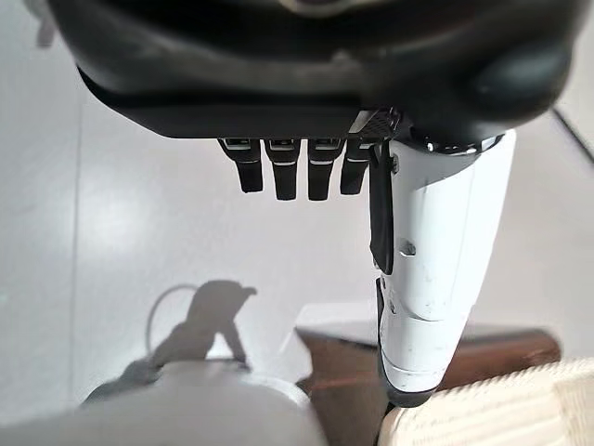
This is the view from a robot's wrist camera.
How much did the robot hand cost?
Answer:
Can't tell from the photo.
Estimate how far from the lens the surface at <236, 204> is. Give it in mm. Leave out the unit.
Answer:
644
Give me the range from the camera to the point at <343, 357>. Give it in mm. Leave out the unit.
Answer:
591
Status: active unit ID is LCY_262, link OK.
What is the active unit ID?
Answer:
The active unit ID is LCY_262.
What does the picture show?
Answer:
A black and white robot hand hangs over a pale surface, with shadows, something dark brown and a cream-coloured textured item below.
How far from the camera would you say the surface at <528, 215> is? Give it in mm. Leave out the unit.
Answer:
765
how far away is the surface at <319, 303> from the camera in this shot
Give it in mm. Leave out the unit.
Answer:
615
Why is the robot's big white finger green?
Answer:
It isn't green; it's white with black parts.
